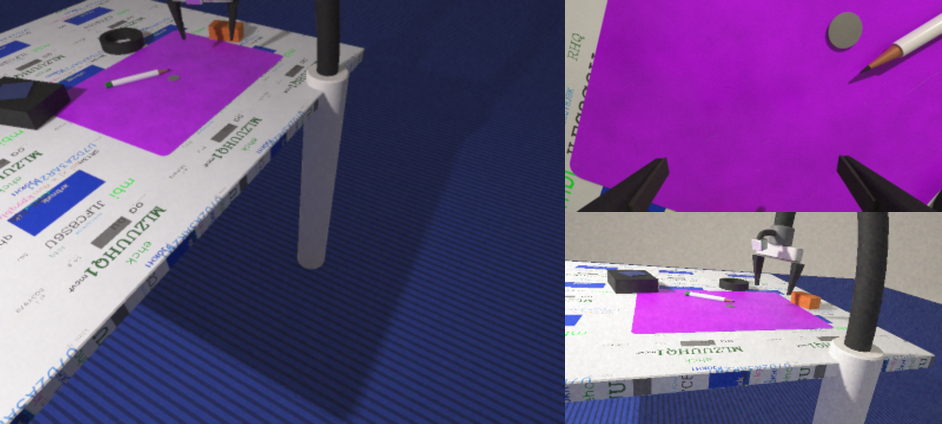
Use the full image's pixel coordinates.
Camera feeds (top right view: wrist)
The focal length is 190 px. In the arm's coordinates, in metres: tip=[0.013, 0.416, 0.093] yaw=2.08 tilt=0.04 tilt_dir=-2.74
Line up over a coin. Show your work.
Coin: at (845, 30)
Where the gripper would land: (752, 127)
Offset right in the picture ≈ 0.067 m
Offset up in the picture ≈ 0.076 m
Picture right, in the arm's axes = (cos(yaw), sin(yaw)) = (cos(2.08), sin(2.08)) = (-0.487, 0.873)
Picture up, in the arm's axes = (-sin(yaw), cos(yaw)) = (-0.873, -0.487)
Move = offset right × picture right + offset up × picture up = 0.067 × (-0.487, 0.873) + 0.076 × (-0.873, -0.487) = (-0.099, 0.021) m
Goal = tip + move = (0.013, 0.416) + (-0.099, 0.021) = (-0.086, 0.437) m
Distance to move = √((-0.099)² + 0.021²) = 0.101 m
Lined up before the move (within 0.02 m)? 0.101 ≥ 0.02, so no
